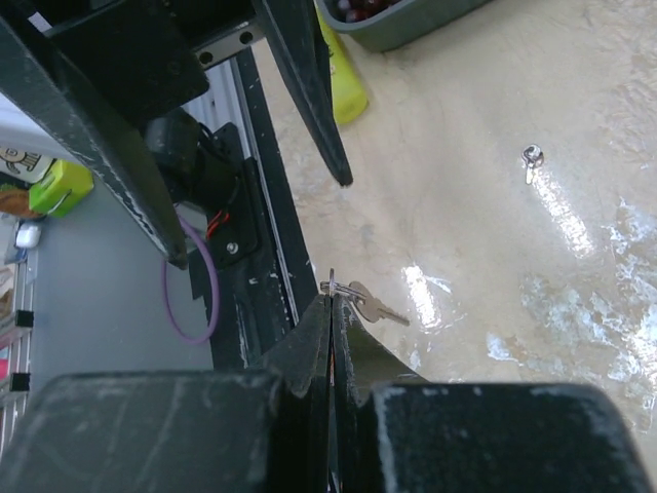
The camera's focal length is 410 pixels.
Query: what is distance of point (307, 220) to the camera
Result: Roughly 44.7 cm.
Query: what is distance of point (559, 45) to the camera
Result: Roughly 35.2 cm.
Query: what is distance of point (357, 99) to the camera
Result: Roughly 42.8 cm.
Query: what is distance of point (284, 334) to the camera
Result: Roughly 42.0 cm.
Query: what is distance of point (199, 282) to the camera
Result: Roughly 49.7 cm.
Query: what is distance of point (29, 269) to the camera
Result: Roughly 74.7 cm.
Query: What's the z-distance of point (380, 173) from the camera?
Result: It's about 41.5 cm away.
